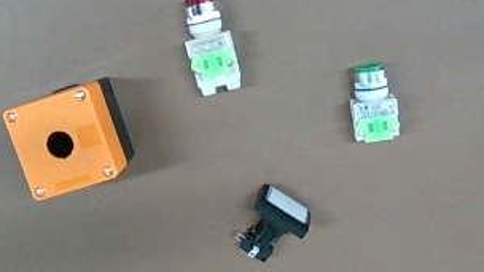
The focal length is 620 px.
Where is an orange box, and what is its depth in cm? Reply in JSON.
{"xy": [69, 136], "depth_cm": 48.1}
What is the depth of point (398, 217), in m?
0.557
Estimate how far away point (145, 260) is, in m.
0.563
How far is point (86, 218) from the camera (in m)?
0.557
